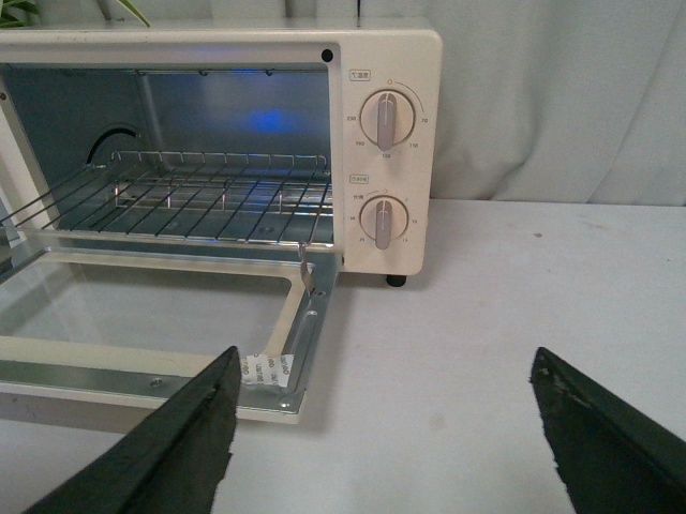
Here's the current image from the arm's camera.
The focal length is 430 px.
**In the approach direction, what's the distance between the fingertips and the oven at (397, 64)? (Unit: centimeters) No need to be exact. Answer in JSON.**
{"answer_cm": 21}

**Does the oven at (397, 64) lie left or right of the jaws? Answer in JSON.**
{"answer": "right"}

